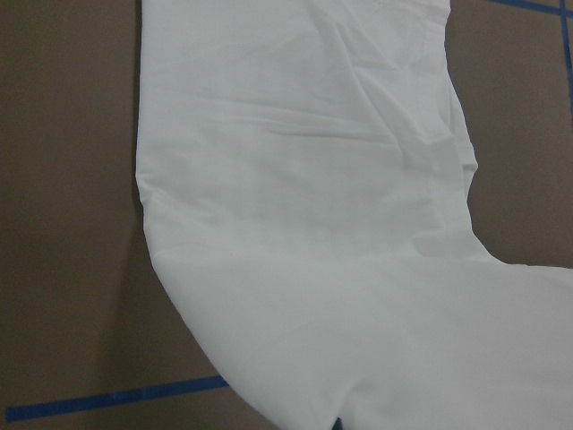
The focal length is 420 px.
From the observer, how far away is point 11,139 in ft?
1.051

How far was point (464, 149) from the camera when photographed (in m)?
0.466

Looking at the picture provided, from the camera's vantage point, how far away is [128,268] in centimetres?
34.0

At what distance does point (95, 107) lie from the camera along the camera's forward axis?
0.343 m

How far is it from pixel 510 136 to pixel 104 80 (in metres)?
0.446

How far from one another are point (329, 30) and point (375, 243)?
0.219 m

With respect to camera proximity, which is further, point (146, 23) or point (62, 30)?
point (146, 23)

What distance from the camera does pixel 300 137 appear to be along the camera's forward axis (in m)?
0.398

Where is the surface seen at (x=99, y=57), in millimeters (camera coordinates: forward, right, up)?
(347, -156, 133)

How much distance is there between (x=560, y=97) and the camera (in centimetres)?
53.2

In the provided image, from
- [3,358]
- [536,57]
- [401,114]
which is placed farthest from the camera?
[536,57]

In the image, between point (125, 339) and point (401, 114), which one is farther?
point (401, 114)

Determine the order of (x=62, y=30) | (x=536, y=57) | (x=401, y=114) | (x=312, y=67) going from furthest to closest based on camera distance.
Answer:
(x=536, y=57) > (x=401, y=114) > (x=312, y=67) > (x=62, y=30)

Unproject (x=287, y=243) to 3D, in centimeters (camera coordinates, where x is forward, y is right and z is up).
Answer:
(37.5, 0.1, -2.3)

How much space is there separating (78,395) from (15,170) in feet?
0.587

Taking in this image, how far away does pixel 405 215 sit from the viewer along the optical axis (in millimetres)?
427

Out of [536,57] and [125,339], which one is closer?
[125,339]

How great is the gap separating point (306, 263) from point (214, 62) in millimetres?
200

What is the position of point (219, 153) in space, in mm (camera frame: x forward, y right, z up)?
(368, -59, 56)

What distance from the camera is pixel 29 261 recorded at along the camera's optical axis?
0.317 m

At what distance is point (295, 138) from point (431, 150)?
0.518 feet

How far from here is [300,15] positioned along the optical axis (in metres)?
0.412

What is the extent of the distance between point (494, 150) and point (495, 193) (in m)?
0.050
